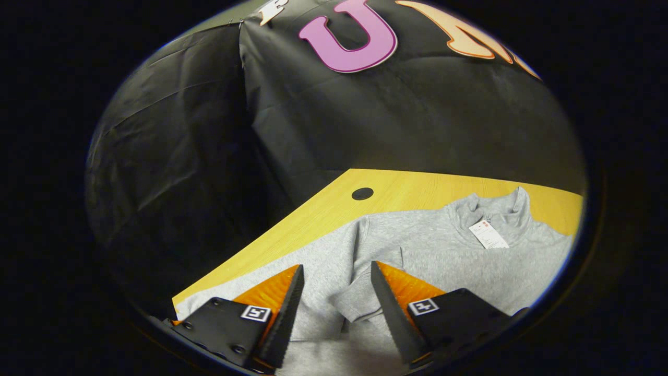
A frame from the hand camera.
delta depth the point at 398,208 vs the point at 430,216?
Answer:
65 millimeters.
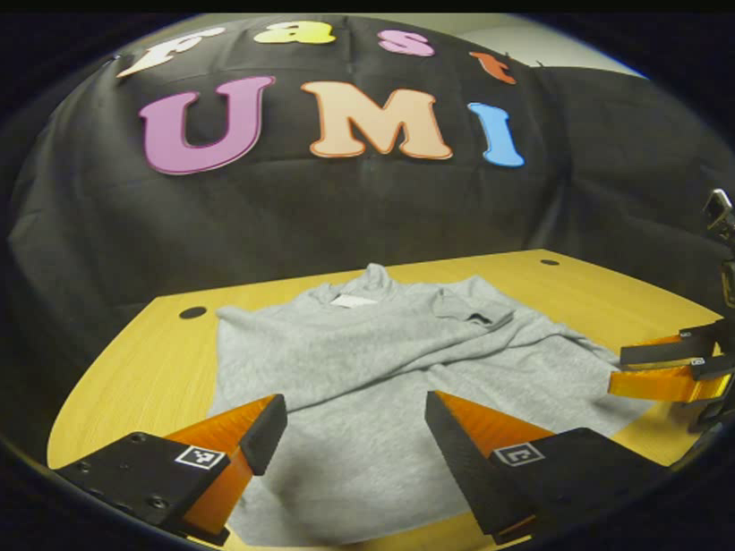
delta depth the point at 266,267 vs the point at 359,498?
Answer:
492 millimeters.
